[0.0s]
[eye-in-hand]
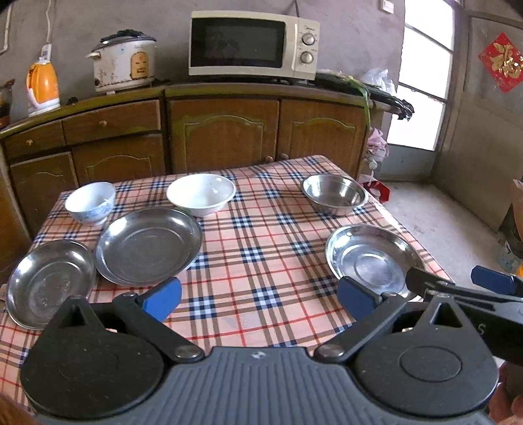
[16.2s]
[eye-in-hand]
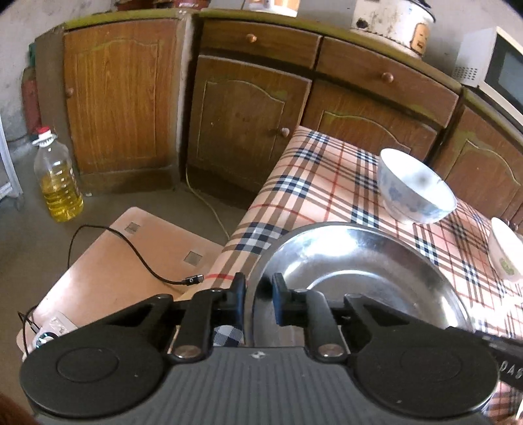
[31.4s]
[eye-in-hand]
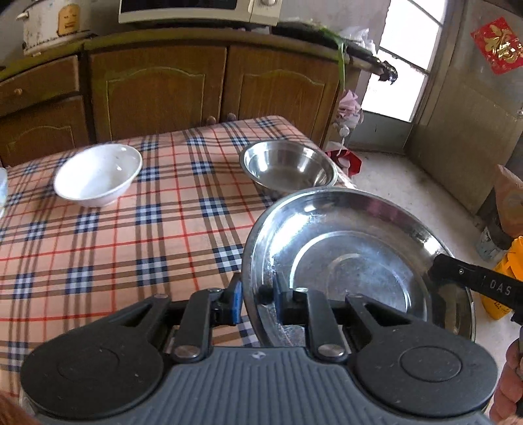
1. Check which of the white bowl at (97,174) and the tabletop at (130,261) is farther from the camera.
white bowl
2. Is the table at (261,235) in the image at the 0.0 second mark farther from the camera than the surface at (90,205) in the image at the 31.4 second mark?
yes
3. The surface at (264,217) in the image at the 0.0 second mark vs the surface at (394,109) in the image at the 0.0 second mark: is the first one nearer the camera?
yes
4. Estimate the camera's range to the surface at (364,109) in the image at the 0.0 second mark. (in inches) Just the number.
31.0
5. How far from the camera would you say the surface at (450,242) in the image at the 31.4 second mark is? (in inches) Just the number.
45.1
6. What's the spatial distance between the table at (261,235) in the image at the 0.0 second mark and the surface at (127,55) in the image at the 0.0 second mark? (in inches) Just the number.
32.9
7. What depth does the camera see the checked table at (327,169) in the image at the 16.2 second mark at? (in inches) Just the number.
13.8
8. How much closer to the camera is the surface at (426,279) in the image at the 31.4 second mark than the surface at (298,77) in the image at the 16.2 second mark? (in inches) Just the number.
14.8
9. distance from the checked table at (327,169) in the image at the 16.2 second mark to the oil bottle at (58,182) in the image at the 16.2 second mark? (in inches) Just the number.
33.1
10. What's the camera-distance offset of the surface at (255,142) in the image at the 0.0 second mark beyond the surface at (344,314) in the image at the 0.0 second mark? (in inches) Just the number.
19.1
